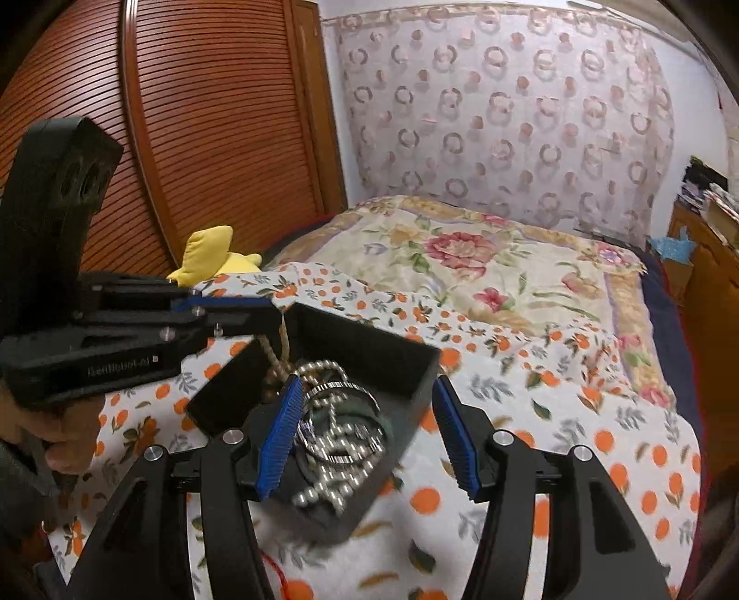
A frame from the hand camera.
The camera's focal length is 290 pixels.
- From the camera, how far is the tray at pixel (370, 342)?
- 0.202 m
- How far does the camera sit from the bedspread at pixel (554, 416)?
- 0.176 m
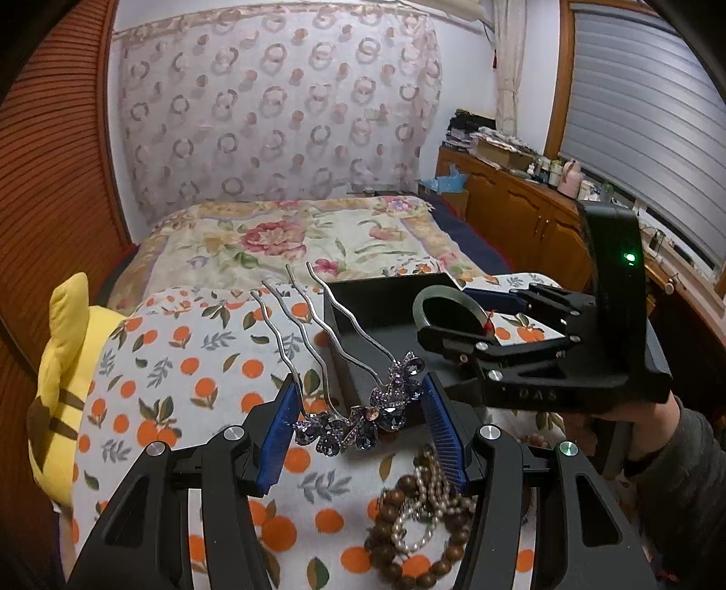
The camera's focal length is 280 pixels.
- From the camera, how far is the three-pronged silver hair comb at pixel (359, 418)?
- 0.107 m
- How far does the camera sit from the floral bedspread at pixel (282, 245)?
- 0.958 m
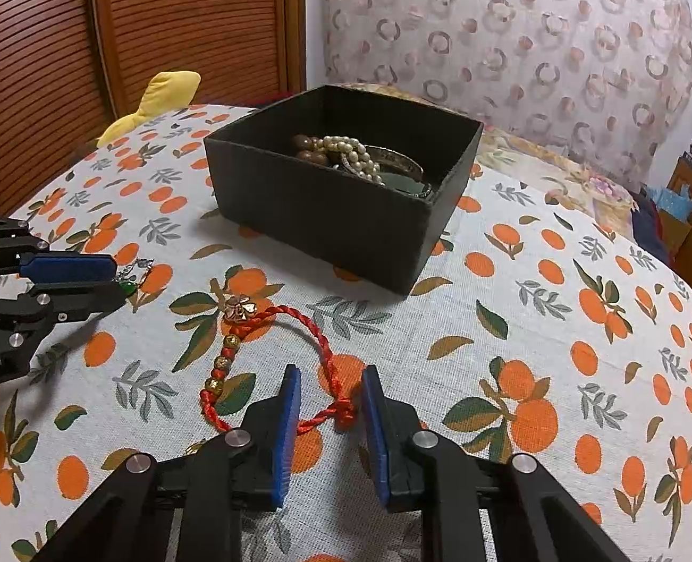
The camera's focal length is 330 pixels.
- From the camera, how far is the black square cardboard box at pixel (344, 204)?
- 0.139 m
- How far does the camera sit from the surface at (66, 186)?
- 0.243 m
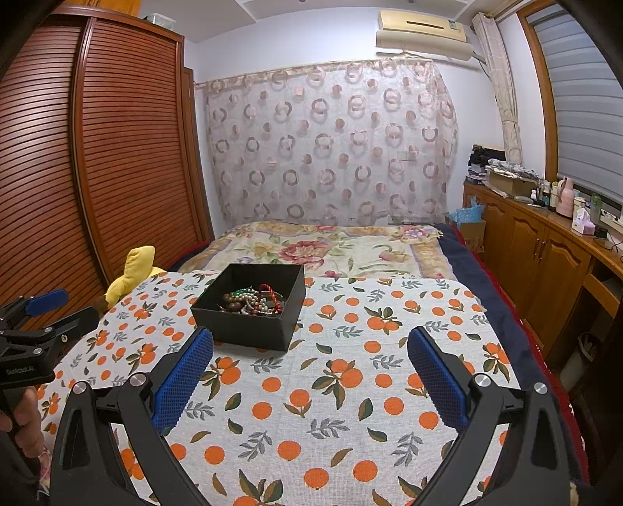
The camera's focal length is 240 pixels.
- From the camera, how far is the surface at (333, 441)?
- 0.174 m
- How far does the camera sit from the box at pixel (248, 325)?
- 0.271 m
